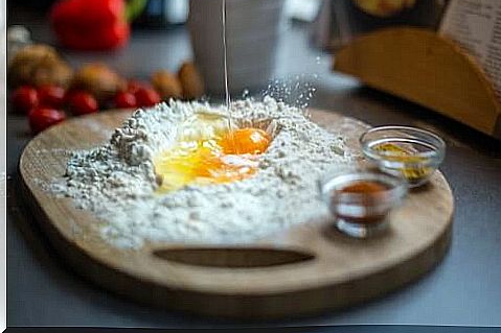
How far off is the red bell pepper at <96, 16> from whoever took this picture?
172 cm

how far away is the white ceramic pot at <241, 30> from the camera in this shot
150 cm

Between the pile of white flour at <204, 206> and the white ceramic pot at <241, 30>, what's the distance?
45 cm

i need the depth for the cracked raw egg at <211, 158>
113 cm

